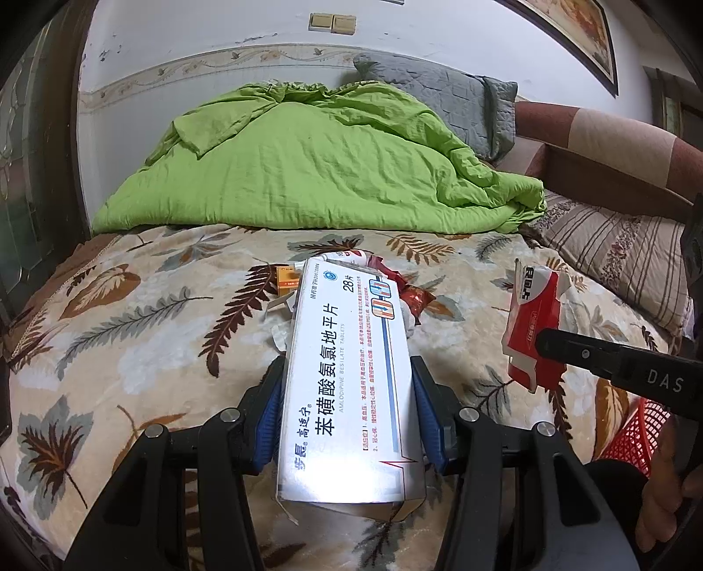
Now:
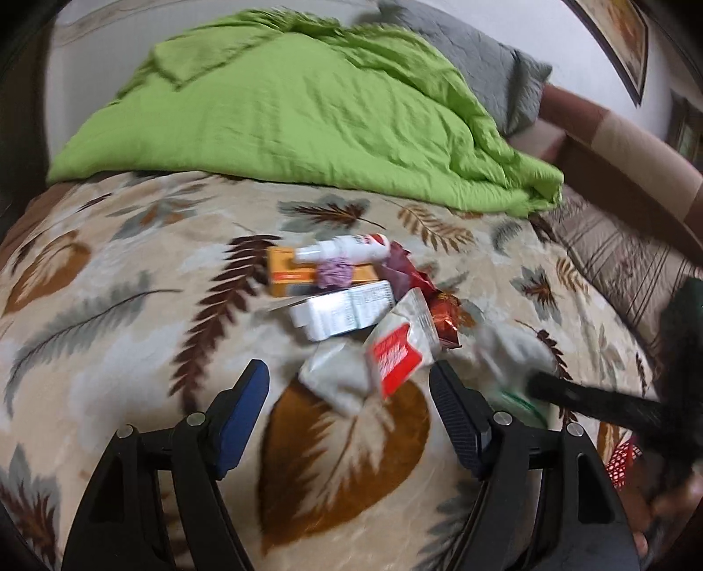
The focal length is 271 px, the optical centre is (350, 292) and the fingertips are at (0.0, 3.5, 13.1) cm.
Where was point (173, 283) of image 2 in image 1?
[207, 293]
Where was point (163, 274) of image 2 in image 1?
[198, 289]
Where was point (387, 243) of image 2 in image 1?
[367, 256]
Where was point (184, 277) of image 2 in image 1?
[215, 290]
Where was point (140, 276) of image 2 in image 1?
[181, 291]
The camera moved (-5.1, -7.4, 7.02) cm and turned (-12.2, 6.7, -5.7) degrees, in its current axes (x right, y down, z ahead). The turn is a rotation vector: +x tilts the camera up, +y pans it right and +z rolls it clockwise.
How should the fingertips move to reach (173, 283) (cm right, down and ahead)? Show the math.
Same point in image 1: (207, 293)
Lens distortion: significant, but it mostly cancels in the depth
With the camera's turn undone = (207, 293) rotated by (12.2, -6.7, 5.7) degrees = (162, 215)
Disparity in y = 215 - 283 = -68 px
Pixels from centre = 215 - 292 = -77 px
Depth = (focal length * move down - pixels from centre * move ahead) / disparity = (271 * (-7.4) - (-77) * 7.02) / (-68) = (-2005.4 - (-540.54)) / (-68) = -1464.86 / (-68) = 21.5 cm
Right of the camera ~ -16.5 cm
Down from the camera ~ -0.9 cm
Offset = (right, down, depth) - fingertips = (-16.5, -0.9, 21.5) - (0.0, 3.5, 13.1) = (-16.5, -4.4, 8.4) cm
Is that point where the fingertips would close? no
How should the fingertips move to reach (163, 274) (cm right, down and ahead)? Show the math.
Same point in image 1: (198, 289)
Lens distortion: significant, but it mostly cancels in the depth
With the camera's turn undone = (198, 289) rotated by (12.2, -6.7, 5.7) degrees = (151, 209)
Disparity in y = 209 - 274 = -65 px
Pixels from centre = 209 - 292 = -83 px
Depth = (focal length * move down - pixels from centre * move ahead) / disparity = (271 * (-7.4) - (-83) * 7.02) / (-65) = (-2005.4 - (-582.66)) / (-65) = -1422.74 / (-65) = 21.9 cm
Right of the camera ~ -18.3 cm
Down from the camera ~ -1.8 cm
Offset = (right, down, depth) - fingertips = (-18.3, -1.8, 21.9) - (0.0, 3.5, 13.1) = (-18.3, -5.3, 8.8) cm
Is that point where the fingertips would close? no
